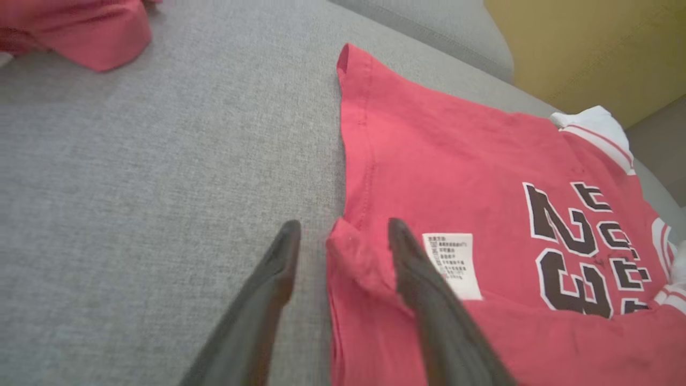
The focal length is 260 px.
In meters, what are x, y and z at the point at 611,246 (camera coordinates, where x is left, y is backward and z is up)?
(-0.225, -0.209, -0.035)

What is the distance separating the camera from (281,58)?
180 millimetres

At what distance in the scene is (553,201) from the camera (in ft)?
0.672

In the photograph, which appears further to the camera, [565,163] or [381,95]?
[565,163]

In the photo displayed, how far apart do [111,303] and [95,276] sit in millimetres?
12

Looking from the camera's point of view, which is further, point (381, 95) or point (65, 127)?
point (381, 95)

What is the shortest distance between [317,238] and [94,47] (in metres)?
0.143

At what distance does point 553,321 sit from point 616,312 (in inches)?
3.98

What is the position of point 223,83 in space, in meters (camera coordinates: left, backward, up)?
(0.069, -0.150, 0.070)

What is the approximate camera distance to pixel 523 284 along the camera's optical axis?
0.159 metres

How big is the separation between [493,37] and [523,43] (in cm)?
13.0

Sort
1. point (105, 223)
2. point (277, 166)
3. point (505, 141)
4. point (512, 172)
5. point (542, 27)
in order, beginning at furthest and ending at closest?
point (542, 27), point (505, 141), point (512, 172), point (277, 166), point (105, 223)

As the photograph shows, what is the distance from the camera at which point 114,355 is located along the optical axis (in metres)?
0.084

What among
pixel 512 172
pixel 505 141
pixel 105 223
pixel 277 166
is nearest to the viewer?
pixel 105 223

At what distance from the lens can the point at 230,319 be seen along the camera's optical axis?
0.206ft

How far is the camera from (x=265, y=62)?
6.75 inches

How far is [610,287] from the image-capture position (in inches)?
7.51

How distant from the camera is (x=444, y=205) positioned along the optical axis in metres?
0.153

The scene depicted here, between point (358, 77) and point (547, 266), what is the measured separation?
178 mm

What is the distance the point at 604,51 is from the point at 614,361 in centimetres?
60.0

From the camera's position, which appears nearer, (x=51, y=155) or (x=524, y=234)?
(x=51, y=155)

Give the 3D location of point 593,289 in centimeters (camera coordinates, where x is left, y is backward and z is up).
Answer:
(-18.6, -18.6, -6.4)

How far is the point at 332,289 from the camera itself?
110mm
